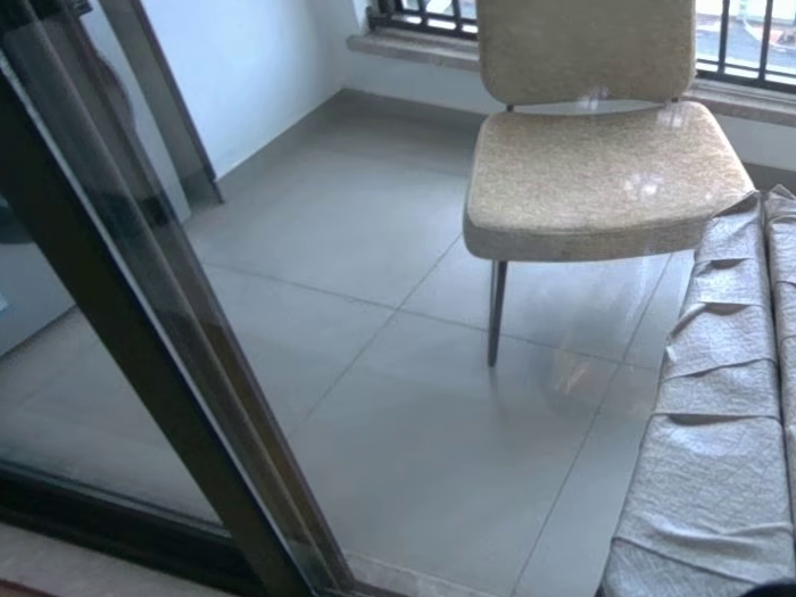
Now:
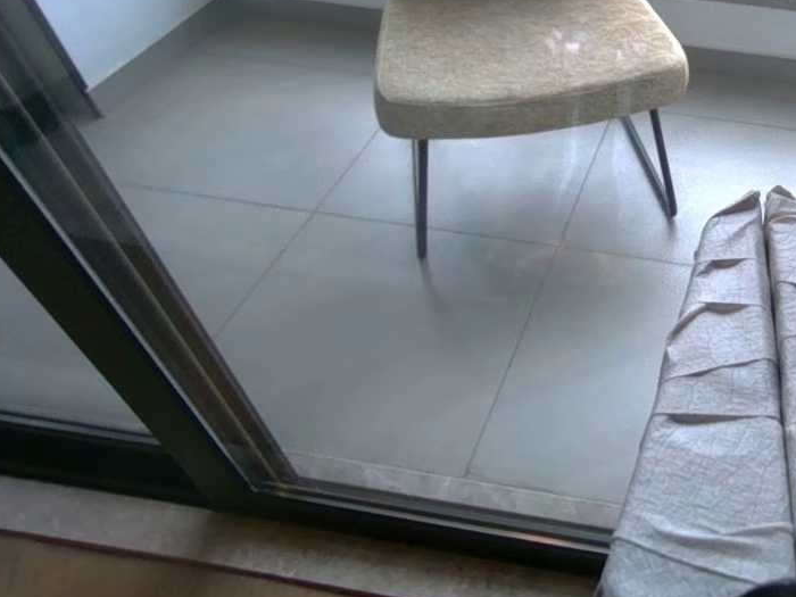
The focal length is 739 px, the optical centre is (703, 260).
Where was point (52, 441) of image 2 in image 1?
[142, 526]
